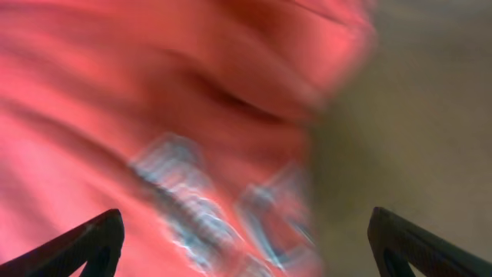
the fabric at 164,92 left-right relation to gripper:
left
tool-frame up/down offset to the fabric at 164,92:
up: 2.2 centimetres
the fabric at 164,92 depth:
19.4 centimetres
